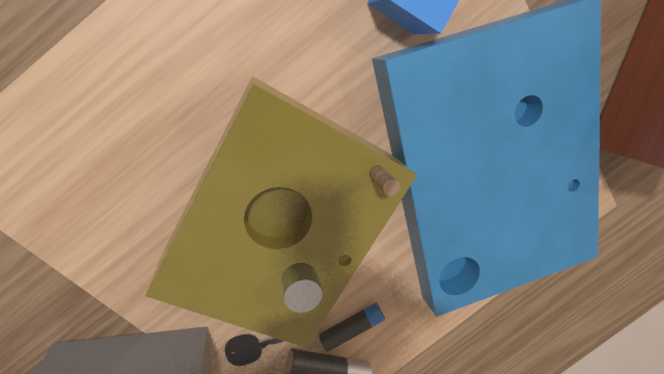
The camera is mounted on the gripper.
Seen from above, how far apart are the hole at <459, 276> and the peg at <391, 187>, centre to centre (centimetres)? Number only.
11.2
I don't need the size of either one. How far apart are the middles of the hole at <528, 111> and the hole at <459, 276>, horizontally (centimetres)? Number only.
11.9
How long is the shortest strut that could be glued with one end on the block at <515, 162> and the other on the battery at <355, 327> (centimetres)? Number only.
3.4
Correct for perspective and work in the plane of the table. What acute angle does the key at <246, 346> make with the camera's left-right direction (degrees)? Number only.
11
